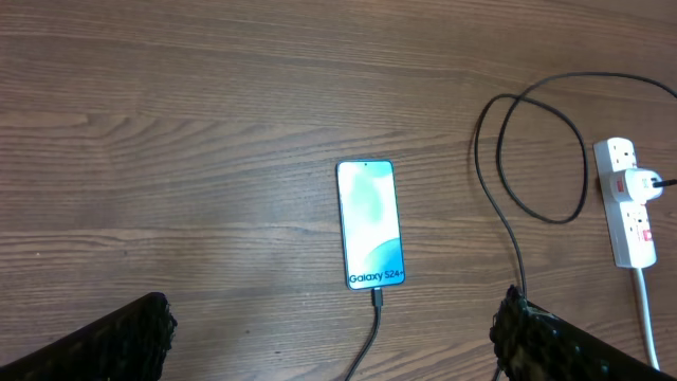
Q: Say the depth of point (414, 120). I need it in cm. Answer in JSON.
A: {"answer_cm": 47.9}
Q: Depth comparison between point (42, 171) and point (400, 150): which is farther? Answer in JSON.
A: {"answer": "point (400, 150)"}
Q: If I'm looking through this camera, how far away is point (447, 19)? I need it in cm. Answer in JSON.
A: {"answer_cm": 52.4}
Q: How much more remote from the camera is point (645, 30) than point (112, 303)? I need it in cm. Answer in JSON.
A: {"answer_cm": 31.2}
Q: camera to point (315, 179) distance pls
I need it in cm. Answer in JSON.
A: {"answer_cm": 42.5}
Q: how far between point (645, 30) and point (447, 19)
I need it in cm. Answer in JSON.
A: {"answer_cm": 44.6}
